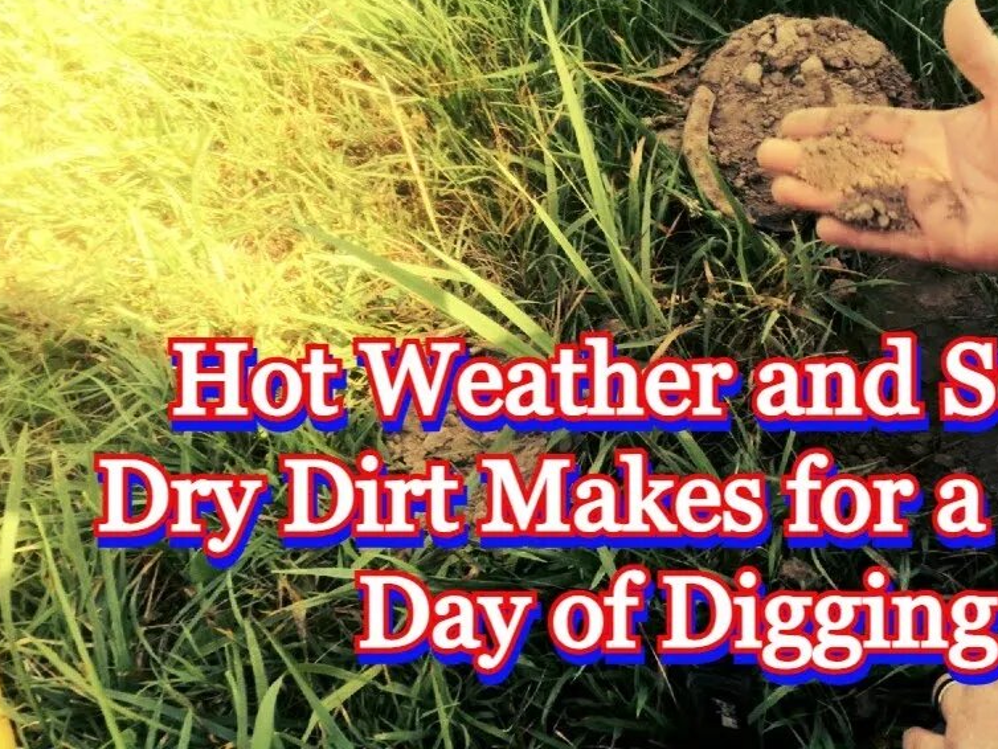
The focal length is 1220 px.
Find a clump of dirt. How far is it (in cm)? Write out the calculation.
Pixel: (784, 88)
Endpoints: (683, 139), (907, 74)
Span in pixels = √((907 - 683)² + (139 - 74)²) = 233 px
Physical span ≈ 12.9 cm
Distance from the camera = focal length × physical span / span in pixels = 1220 × 12.9 / 233 = 67.5 cm
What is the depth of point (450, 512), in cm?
60.8
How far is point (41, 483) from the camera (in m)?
0.635
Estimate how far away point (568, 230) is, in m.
0.647
